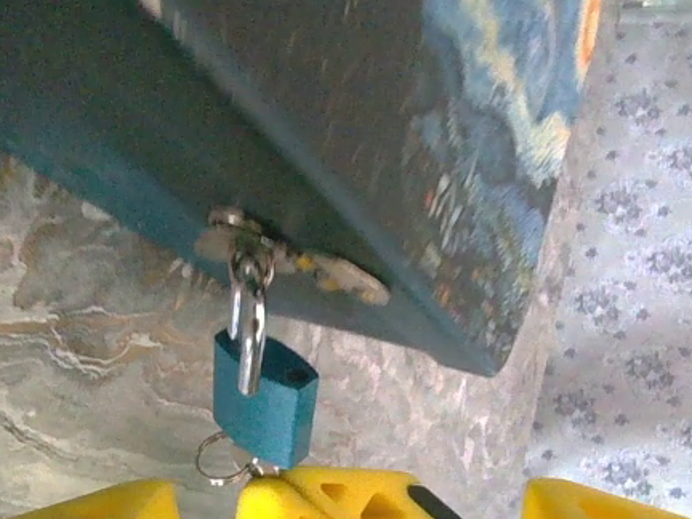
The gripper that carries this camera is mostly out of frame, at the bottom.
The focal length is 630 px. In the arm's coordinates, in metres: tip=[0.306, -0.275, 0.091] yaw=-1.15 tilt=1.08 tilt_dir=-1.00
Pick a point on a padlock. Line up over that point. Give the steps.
Padlock: at (265, 390)
Going straight down, the gripper lands at: (17, 393)
Error right in the picture ~ 0.024 m
Error up in the picture ~ 0.000 m
Picture right, in the arm's axes = (cos(yaw), sin(yaw)) = (cos(-1.15), sin(-1.15)) = (0.408, -0.913)
Picture up, in the arm's axes = (-sin(yaw), cos(yaw)) = (0.913, 0.408)
Move = error right * picture right + error up * picture up = 0.024 * (0.408, -0.913) + 0.000 * (0.913, 0.408) = (0.010, -0.022) m
Target = tip + move = (0.306, -0.275) + (0.010, -0.022) = (0.316, -0.297) m
Distance to move = sqrt(0.010**2 + (-0.022)**2) = 0.024 m
Lined up before the move (within 0.02 m)? 0.024 >= 0.02, so no
